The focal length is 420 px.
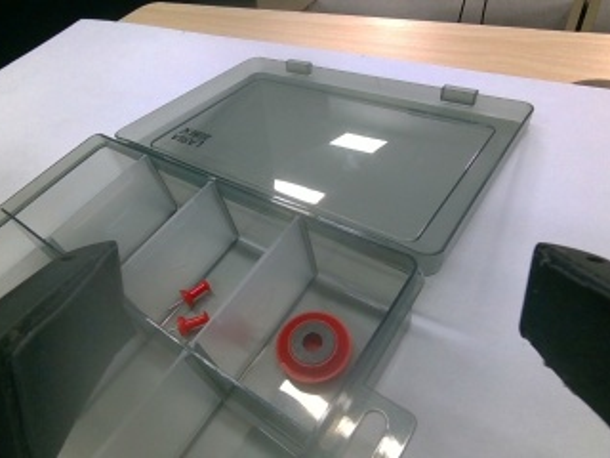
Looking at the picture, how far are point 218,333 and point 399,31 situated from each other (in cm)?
33.0

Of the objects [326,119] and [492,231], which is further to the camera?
[326,119]

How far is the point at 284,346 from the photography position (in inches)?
6.35

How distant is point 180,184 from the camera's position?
21.6 cm

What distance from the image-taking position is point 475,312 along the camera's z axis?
16.7cm

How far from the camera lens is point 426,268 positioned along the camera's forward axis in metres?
0.178

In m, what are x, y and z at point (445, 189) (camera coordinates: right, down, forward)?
(0.069, -0.019, 0.207)

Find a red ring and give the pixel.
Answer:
(313, 344)

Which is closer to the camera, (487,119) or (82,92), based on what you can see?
(487,119)

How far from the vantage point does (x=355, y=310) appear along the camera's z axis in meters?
0.176

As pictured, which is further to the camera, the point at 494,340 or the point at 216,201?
the point at 216,201

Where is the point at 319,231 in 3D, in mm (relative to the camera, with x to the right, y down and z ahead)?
(5, 1, 161)

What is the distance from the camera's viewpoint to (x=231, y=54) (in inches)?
13.81

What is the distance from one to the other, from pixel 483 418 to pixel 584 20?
1447 millimetres

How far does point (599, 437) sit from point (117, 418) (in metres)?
0.169

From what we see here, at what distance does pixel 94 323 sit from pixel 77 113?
0.328 meters

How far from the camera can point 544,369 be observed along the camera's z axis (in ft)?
0.488

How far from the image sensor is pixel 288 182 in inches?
9.10
